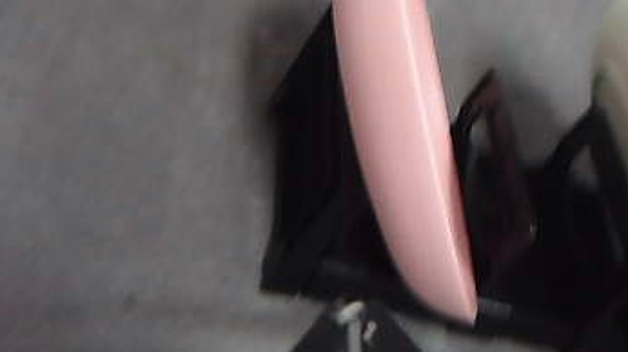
(1) how far from the pink plate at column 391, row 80 are the gripper tips right now
Roughly is fine. Spell it out.
Solution: Fifteen centimetres
